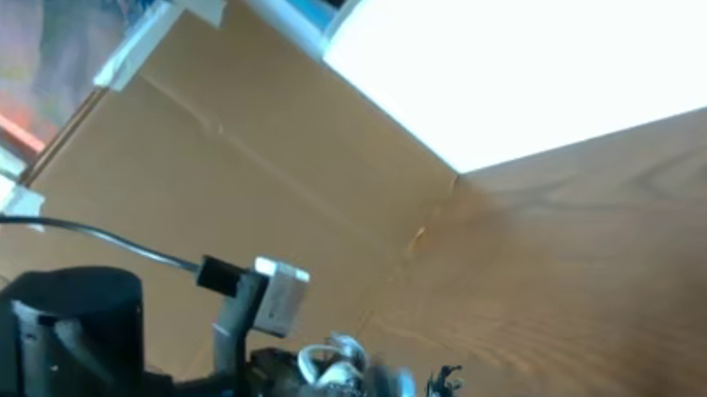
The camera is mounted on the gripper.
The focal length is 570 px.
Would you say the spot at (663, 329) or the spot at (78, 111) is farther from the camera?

the spot at (78, 111)

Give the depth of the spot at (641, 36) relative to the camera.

approximately 0.586 meters

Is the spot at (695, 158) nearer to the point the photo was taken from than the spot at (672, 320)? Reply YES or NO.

NO

